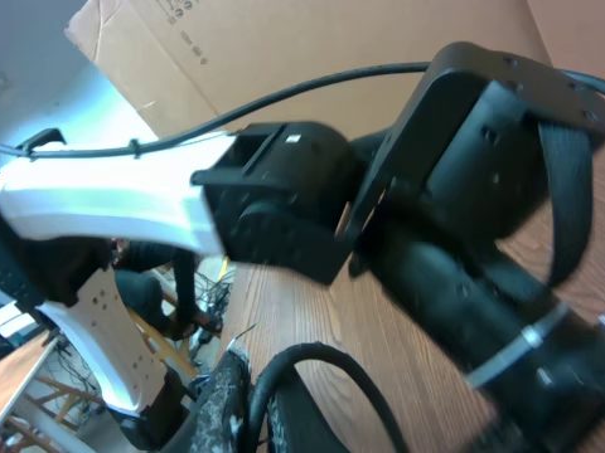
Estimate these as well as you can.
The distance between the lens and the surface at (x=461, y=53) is 0.16 m.
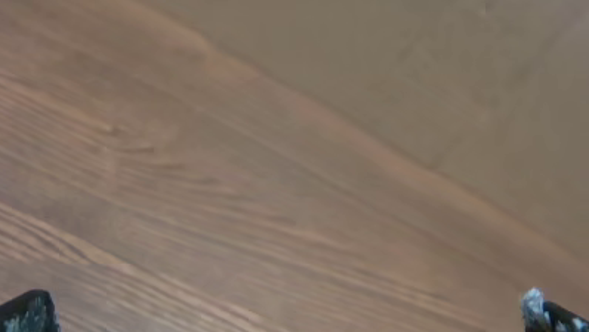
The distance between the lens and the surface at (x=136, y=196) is 0.38 m.
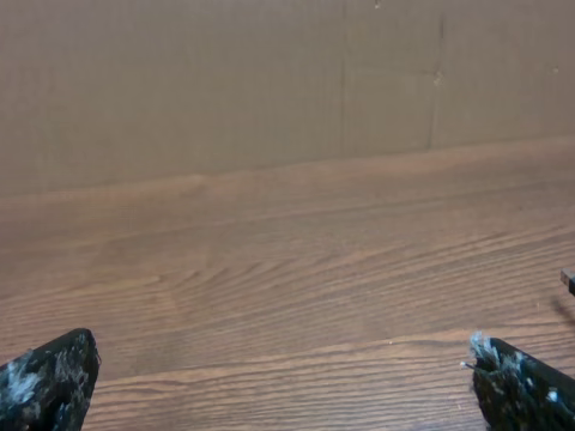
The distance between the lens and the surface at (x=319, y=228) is 0.46 m.
